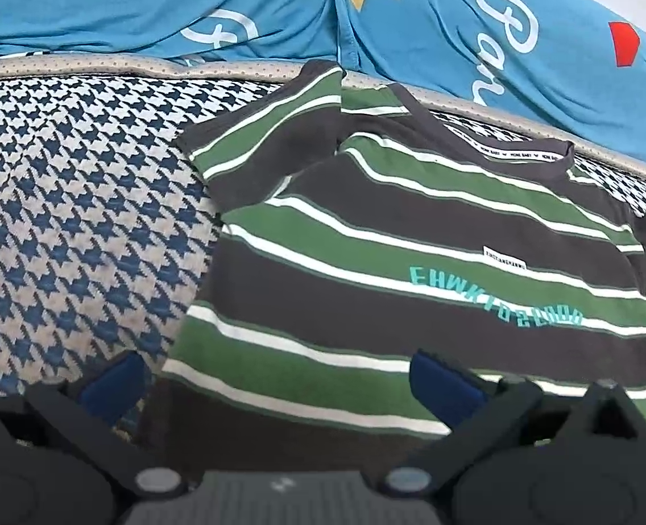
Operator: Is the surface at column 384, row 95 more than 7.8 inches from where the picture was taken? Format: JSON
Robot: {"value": true}
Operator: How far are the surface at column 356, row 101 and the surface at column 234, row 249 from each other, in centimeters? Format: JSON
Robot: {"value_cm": 17.6}
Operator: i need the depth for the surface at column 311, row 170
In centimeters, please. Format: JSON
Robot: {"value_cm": 26.8}
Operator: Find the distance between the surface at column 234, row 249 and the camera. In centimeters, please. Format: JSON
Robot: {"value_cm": 23.1}
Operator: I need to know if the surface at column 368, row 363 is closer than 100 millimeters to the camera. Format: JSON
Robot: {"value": false}
